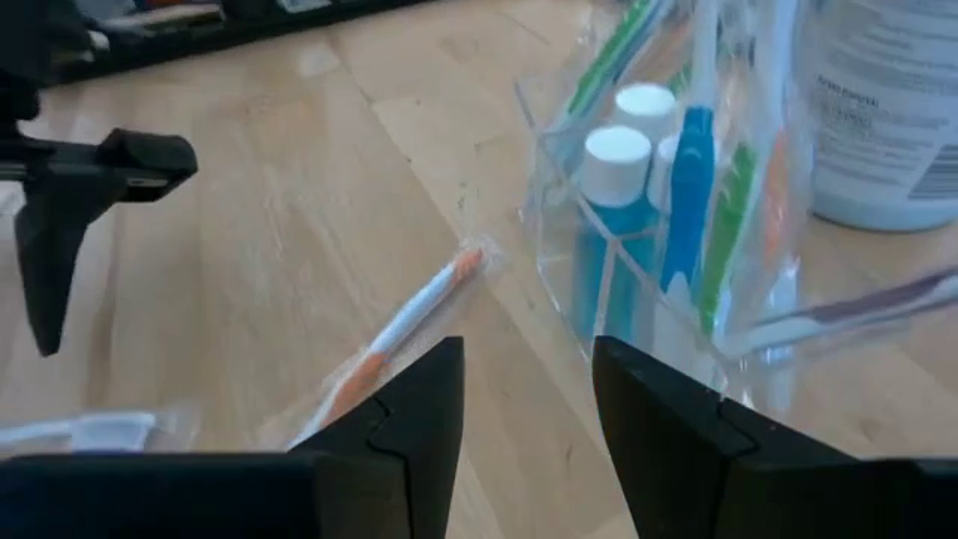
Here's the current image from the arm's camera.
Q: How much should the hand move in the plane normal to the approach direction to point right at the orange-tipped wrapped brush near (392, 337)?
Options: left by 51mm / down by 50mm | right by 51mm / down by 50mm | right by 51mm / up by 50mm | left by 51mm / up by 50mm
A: left by 51mm / down by 50mm
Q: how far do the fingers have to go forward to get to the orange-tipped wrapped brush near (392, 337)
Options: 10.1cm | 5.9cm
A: 10.1cm
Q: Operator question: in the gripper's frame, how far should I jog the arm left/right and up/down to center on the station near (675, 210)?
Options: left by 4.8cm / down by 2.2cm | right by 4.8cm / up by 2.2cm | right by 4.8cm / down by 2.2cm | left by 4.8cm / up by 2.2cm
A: right by 4.8cm / up by 2.2cm
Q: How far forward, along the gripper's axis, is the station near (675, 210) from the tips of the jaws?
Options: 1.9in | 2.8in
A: 1.9in
